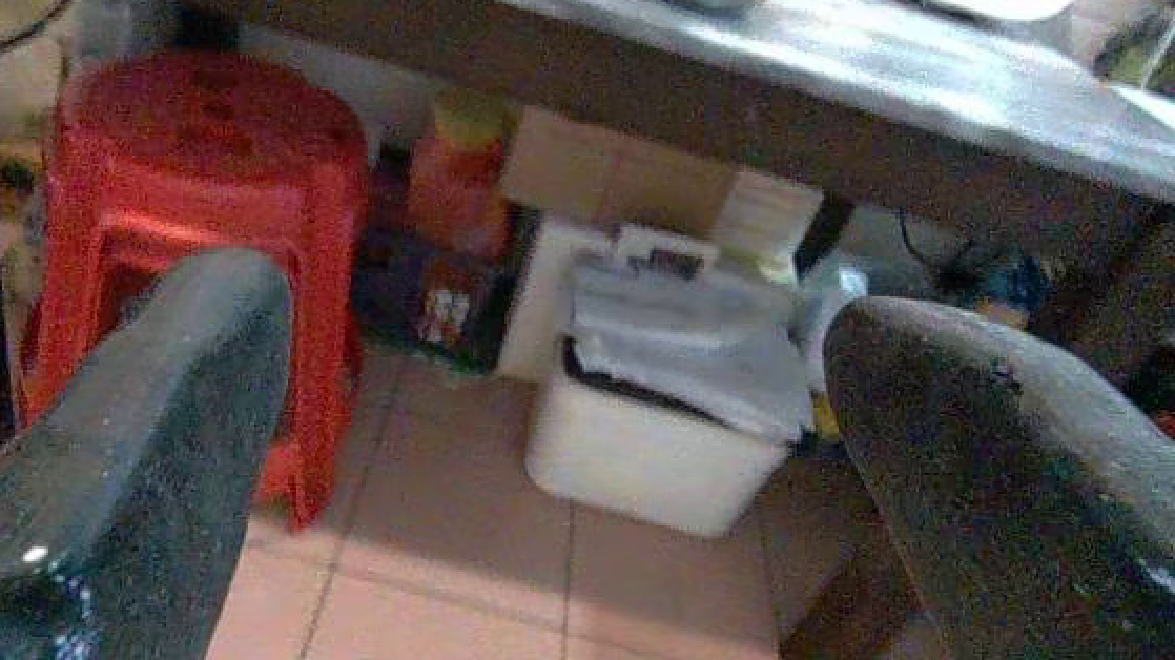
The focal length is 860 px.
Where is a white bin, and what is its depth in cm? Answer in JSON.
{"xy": [715, 478], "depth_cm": 107.8}
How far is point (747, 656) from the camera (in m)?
1.021
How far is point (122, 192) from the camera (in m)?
0.762
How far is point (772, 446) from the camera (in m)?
1.031
